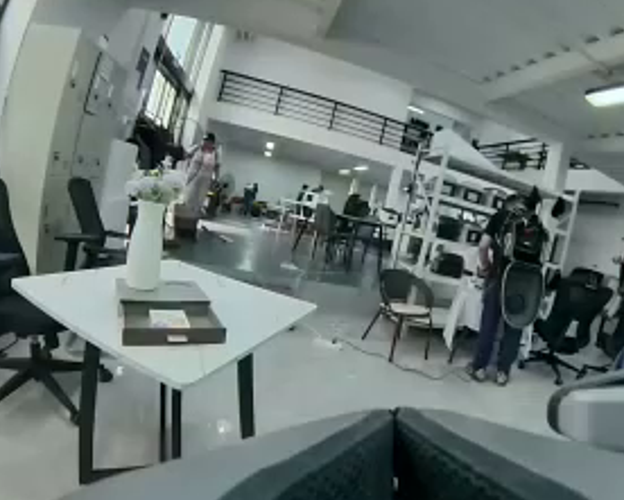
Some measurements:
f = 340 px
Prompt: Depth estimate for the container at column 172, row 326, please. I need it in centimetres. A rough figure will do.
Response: Depth: 81 centimetres.

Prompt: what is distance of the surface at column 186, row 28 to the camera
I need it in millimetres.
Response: 5457 millimetres or so.

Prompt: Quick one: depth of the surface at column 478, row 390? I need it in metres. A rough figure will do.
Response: Approximately 2.27 metres.

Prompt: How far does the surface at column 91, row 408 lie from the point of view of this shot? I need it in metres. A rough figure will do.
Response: It's 1.03 metres away.

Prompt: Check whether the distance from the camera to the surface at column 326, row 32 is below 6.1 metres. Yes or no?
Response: yes

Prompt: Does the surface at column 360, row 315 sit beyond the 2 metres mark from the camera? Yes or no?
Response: yes

